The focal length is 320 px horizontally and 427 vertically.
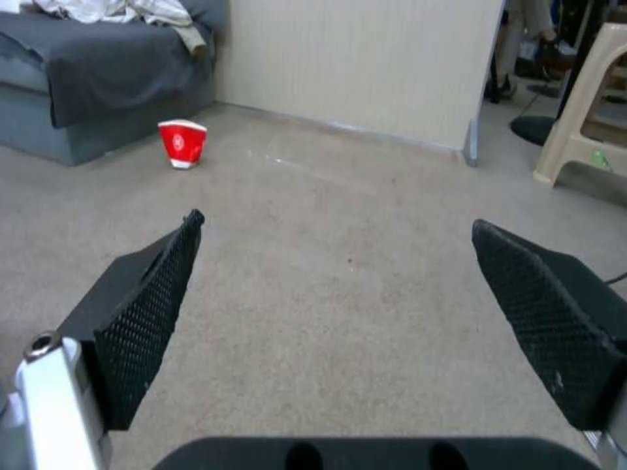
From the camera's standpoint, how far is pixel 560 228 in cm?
89.5

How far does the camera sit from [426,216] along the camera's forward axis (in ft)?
2.91

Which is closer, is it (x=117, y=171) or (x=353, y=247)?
(x=353, y=247)

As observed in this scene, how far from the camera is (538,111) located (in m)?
1.89

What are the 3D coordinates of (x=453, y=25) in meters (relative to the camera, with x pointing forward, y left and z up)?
(1.156, -0.511, 0.582)

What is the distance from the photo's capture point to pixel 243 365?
0.50 m

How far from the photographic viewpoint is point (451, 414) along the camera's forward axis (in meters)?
0.45

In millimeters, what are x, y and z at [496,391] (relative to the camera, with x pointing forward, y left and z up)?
(486, -280, -178)

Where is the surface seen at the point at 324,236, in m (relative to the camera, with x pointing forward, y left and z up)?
(0.780, -0.025, 0.000)

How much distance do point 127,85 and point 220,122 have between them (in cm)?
38.1

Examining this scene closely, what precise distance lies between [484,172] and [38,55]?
1.38m

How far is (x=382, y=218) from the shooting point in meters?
0.87

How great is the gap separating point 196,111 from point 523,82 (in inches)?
101.10

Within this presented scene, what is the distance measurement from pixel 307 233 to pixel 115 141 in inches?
28.91

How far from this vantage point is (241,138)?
4.022 feet

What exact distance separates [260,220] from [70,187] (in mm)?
545

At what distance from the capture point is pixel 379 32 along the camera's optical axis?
4.047ft

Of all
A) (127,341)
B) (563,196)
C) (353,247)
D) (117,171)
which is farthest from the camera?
(563,196)

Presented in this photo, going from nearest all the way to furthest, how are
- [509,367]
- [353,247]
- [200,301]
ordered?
1. [509,367]
2. [200,301]
3. [353,247]

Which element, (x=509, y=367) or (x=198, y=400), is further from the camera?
(x=509, y=367)

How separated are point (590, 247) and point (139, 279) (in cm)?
108.0

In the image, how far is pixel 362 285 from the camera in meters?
0.66

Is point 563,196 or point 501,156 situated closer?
point 563,196
